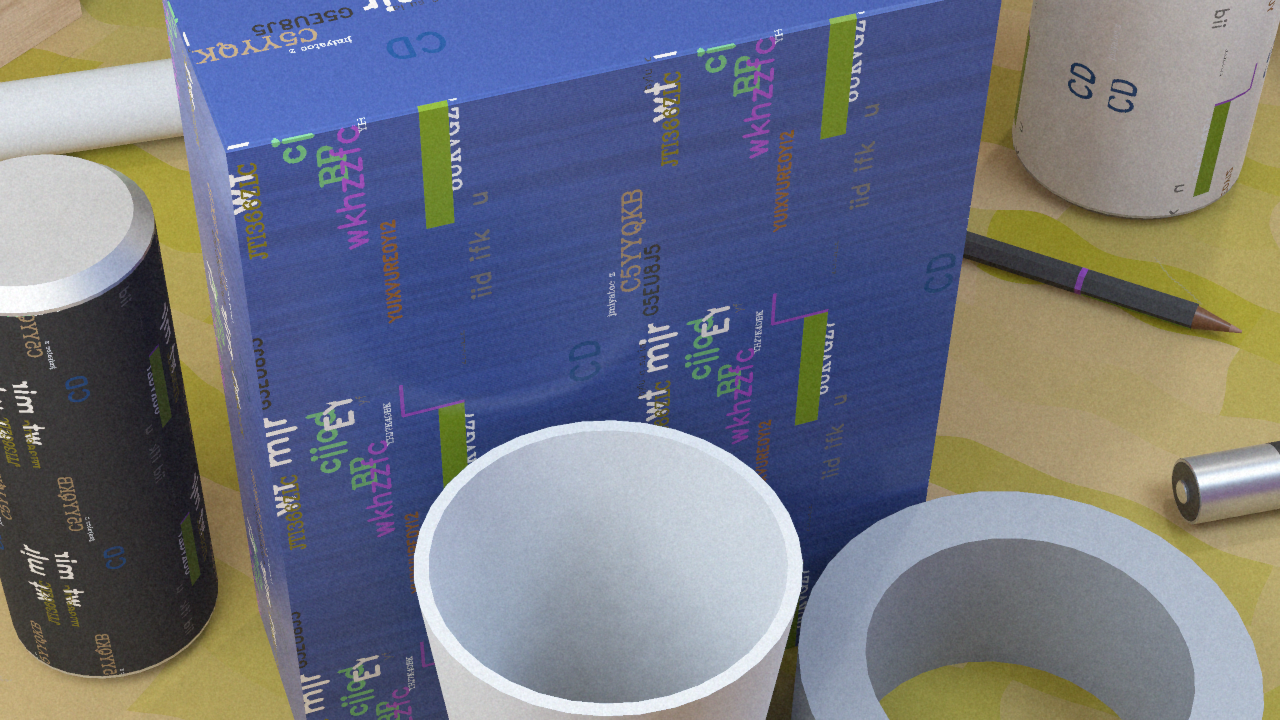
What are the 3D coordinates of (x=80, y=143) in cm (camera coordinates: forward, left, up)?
(72.1, 17.7, 6.9)

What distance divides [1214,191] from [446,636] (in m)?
0.356

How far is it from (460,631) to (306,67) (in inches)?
5.18

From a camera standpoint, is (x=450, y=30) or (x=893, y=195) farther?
(x=893, y=195)

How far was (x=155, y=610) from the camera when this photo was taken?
1.857 feet

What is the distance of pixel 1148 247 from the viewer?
70.7 centimetres

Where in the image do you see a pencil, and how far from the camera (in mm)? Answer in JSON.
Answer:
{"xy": [1092, 284], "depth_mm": 685}

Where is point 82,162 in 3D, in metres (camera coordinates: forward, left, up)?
(0.519, 0.127, 0.045)

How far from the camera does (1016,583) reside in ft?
1.861

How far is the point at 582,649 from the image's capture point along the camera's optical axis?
53.4 cm

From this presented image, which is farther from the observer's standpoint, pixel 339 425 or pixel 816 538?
pixel 816 538

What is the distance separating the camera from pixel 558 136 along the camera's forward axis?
44.6 centimetres

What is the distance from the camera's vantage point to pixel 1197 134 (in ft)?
2.263

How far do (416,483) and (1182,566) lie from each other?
18.9 cm

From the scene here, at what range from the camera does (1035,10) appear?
2.293 ft

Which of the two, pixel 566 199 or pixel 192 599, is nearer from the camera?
pixel 566 199

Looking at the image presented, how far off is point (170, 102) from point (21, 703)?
22.3 cm

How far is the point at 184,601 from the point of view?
1.880 feet
